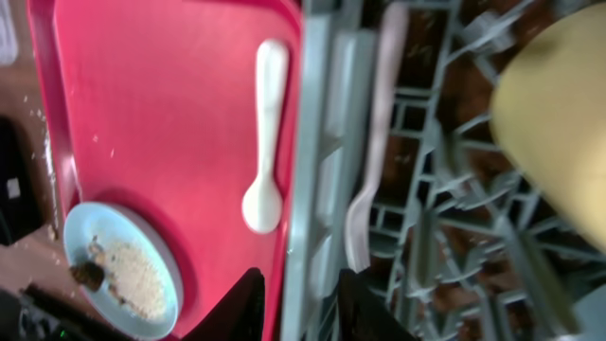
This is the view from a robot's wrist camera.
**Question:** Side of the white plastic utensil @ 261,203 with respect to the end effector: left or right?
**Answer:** left

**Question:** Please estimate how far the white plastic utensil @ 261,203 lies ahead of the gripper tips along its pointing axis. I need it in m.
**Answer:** 0.151 m

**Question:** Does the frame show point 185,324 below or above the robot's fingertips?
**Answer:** below

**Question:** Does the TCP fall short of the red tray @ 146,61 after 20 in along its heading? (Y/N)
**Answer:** N

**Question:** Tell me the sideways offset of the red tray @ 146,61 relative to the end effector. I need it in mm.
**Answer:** 137 mm to the left

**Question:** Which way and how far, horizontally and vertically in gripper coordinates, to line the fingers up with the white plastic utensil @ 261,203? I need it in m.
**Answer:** 0.033 m to the left, then 0.061 m down

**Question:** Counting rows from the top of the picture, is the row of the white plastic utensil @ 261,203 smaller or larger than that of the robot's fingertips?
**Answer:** smaller

